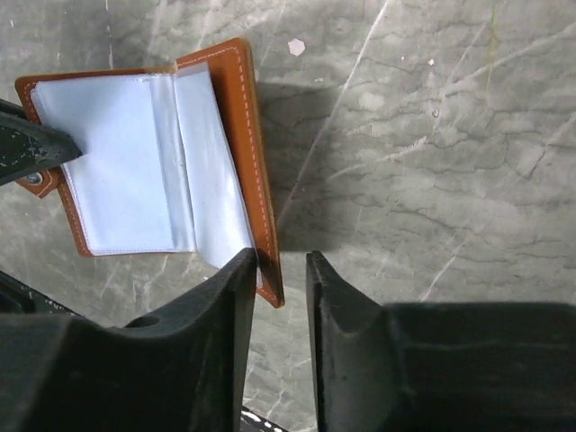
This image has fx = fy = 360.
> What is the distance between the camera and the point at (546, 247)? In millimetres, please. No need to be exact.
129 millimetres
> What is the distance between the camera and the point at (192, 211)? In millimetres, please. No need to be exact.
186 millimetres
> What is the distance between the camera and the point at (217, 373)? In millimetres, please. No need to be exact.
69 millimetres
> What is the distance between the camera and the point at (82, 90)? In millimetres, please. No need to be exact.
169 millimetres
